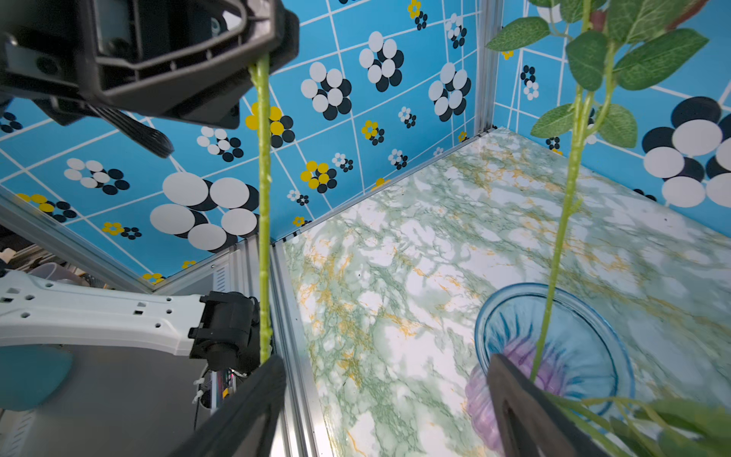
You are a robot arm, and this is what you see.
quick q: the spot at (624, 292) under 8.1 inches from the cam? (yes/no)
no
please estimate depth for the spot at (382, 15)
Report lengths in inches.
21.0 inches
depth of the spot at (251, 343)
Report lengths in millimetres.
420 millimetres
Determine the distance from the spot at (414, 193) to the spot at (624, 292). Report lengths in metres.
0.428 metres
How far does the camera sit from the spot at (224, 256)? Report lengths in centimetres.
66.1 centimetres
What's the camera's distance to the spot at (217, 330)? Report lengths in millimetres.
366 millimetres
